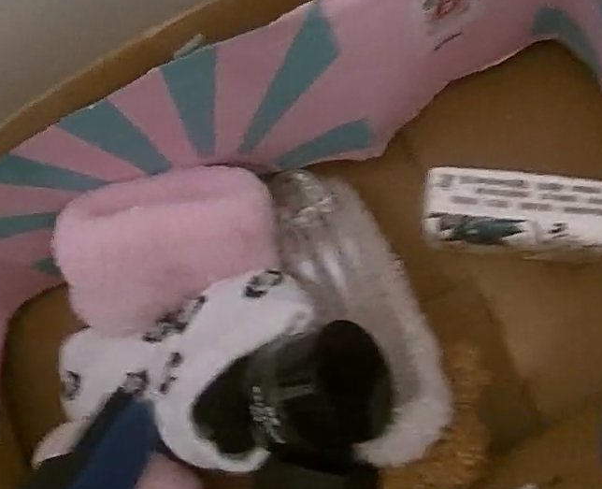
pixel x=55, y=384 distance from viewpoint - 8.5 inches
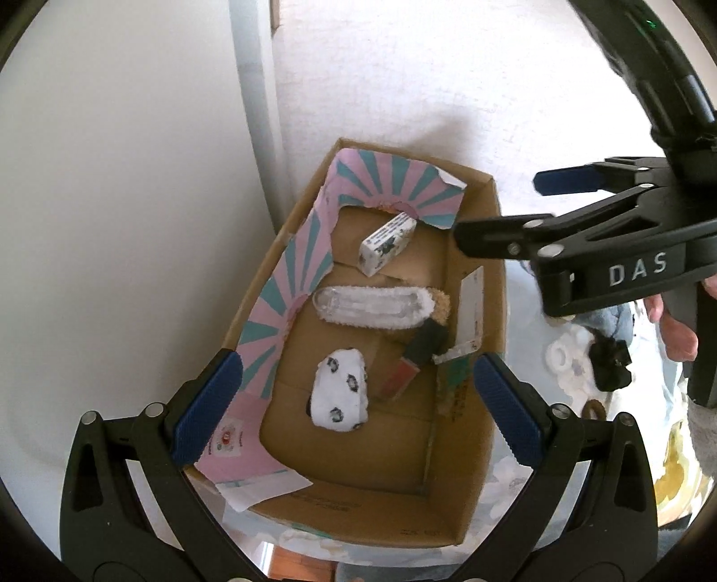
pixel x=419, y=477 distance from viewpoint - 6.6 inches
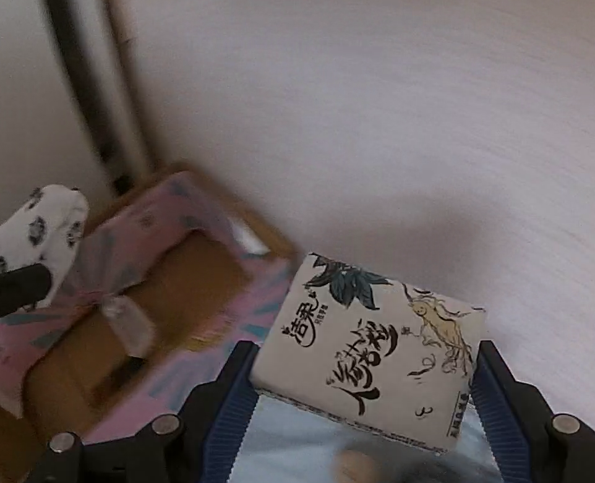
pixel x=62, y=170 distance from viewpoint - 13.8 inches
